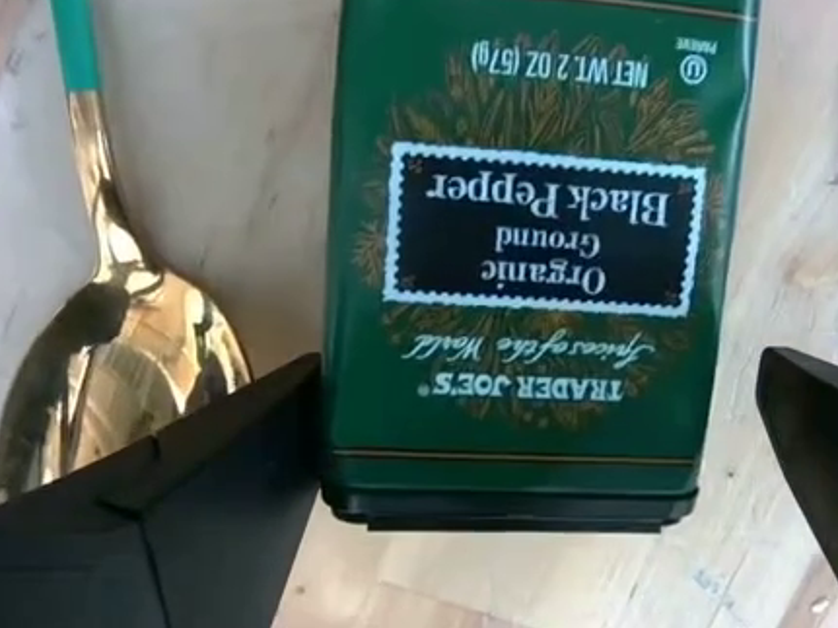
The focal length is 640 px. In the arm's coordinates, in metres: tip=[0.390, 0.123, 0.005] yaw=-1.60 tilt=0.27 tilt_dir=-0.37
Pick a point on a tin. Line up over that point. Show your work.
Tin: at (535, 224)
Spot straight below the gripper: (562, 386)
Gap right in the picture: about -0.008 m
Gap up in the picture: about 0.028 m
Picture right, in the arm's axes = (cos(yaw), sin(yaw)) = (cos(-1.60), sin(-1.60)) = (-0.029, -1.000)
Picture up, in the arm's axes = (-sin(yaw), cos(yaw)) = (1.000, -0.029)
Move = gap right * picture right + gap up * picture up = -0.008 * (-0.029, -1.000) + 0.028 * (1.000, -0.029) = (0.028, 0.007) m
Goal = tip + move = (0.390, 0.123) + (0.028, 0.007) = (0.418, 0.130) m
Length of the move = sqrt(0.028^2 + 0.007^2) = 0.029 m
Lined up to begin with (within 0.02 m)? 0.029 >= 0.02, so no
